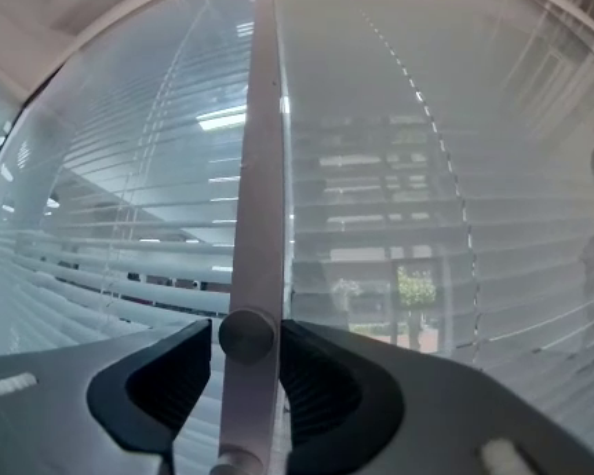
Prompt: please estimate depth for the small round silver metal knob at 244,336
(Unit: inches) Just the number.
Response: 4.0

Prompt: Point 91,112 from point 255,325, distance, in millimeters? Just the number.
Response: 521

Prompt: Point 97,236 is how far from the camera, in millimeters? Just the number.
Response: 182

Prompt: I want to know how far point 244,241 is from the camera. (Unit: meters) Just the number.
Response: 0.120

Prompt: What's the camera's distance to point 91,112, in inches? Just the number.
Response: 10.0

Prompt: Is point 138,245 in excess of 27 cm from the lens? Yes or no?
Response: No

